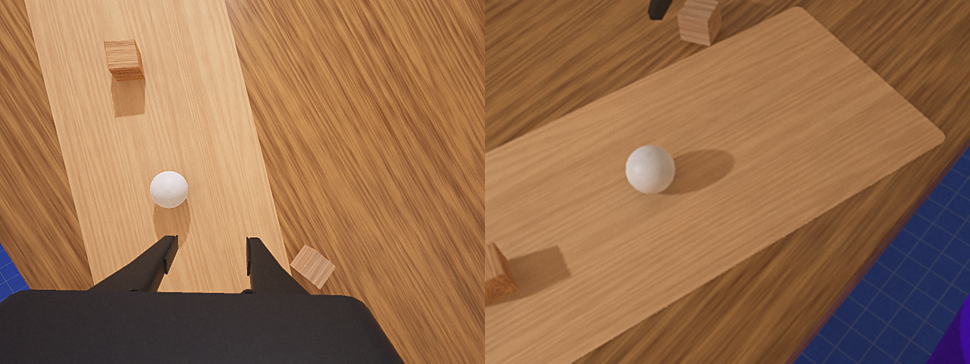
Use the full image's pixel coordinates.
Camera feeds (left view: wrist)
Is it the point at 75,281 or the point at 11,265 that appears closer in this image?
the point at 75,281

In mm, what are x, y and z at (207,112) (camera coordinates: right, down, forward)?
(-42, -85, 300)

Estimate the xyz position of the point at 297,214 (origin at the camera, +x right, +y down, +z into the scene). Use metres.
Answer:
(0.070, 0.042, 0.315)

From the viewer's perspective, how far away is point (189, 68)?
0.298 metres

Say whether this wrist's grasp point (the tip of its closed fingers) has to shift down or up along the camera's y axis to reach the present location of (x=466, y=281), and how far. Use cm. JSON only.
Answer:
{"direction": "down", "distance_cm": 10.7}

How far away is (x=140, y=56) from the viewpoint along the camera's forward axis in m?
0.276

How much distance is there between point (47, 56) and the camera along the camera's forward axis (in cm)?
27.3

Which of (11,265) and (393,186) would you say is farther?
(11,265)

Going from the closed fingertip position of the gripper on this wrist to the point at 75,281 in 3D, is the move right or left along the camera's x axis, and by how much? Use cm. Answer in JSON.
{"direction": "left", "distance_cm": 16.4}

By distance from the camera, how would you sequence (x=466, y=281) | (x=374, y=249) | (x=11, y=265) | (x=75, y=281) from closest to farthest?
(x=75, y=281) → (x=374, y=249) → (x=466, y=281) → (x=11, y=265)

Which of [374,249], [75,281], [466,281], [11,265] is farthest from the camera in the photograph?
[11,265]

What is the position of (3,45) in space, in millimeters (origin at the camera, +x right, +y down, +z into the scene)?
(-257, -147, 267)

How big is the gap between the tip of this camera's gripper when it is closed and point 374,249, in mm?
276

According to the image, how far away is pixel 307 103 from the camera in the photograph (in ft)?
1.059

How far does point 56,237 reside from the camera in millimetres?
268

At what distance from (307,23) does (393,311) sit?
39.9 centimetres

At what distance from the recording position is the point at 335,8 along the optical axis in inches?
13.20

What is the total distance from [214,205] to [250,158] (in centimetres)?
7.3

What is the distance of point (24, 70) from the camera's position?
0.883ft

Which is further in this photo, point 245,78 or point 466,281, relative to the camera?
point 466,281

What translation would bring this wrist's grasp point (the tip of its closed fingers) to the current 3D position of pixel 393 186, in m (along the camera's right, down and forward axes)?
(0.224, -0.028, 0.200)

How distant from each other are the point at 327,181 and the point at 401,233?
12.8 centimetres

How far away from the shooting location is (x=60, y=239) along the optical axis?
268mm

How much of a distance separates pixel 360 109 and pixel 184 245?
0.948ft

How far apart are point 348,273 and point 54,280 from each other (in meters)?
0.344

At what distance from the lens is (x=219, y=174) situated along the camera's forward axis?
0.299m

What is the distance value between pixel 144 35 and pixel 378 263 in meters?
0.409
